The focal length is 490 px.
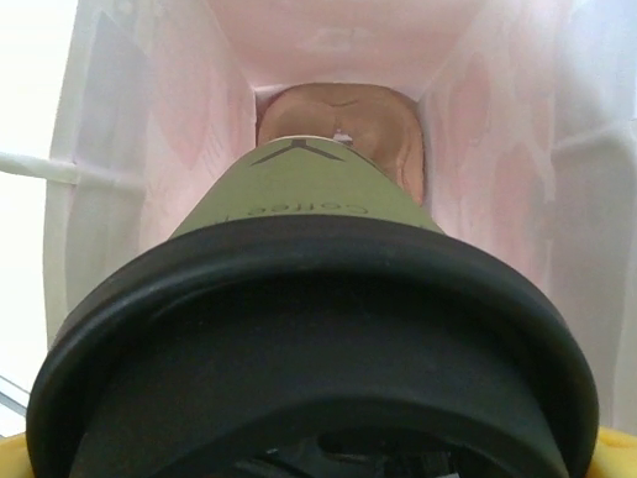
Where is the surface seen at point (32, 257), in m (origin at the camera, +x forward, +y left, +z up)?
(0.362, 0.216, -0.014)

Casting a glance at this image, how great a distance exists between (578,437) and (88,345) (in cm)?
7.5

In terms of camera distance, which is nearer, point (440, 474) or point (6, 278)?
point (440, 474)

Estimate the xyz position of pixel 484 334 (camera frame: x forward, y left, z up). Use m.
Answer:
(0.064, -0.022, -0.013)

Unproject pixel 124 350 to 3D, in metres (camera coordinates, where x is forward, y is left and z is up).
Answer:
(0.063, 0.026, -0.015)

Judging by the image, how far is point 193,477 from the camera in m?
0.049

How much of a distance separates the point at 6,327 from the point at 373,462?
1.265 ft

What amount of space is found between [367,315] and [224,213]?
3.6 cm

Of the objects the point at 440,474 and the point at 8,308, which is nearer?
the point at 440,474

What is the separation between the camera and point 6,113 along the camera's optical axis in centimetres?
35.8

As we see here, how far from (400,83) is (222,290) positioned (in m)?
0.277

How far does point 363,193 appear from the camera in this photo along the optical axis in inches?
3.53

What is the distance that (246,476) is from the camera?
0.196 feet

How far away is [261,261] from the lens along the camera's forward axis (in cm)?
5.7

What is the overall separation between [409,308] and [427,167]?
0.274 meters

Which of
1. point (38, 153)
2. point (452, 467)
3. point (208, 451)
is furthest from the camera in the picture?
point (38, 153)

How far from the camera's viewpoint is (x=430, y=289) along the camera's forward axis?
0.061 metres

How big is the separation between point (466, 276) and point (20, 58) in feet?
1.327

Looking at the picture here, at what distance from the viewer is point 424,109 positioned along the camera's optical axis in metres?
0.316

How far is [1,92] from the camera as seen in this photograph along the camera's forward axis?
358 mm

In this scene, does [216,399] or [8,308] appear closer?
[216,399]

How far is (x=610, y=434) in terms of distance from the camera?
8.1 cm

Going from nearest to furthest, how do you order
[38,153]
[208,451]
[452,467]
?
[208,451] → [452,467] → [38,153]
